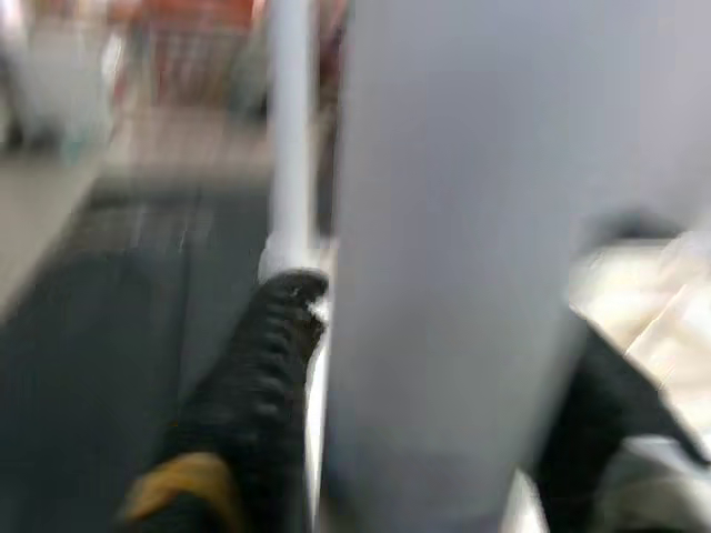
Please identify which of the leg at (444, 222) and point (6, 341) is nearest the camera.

the leg at (444, 222)

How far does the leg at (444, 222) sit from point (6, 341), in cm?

about 38.0 centimetres

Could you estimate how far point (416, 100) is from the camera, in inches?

about 2.4 inches

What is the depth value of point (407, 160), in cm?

about 6.2 centimetres

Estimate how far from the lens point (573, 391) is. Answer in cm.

about 6.3 centimetres

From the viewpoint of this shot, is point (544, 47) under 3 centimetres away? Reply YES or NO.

NO

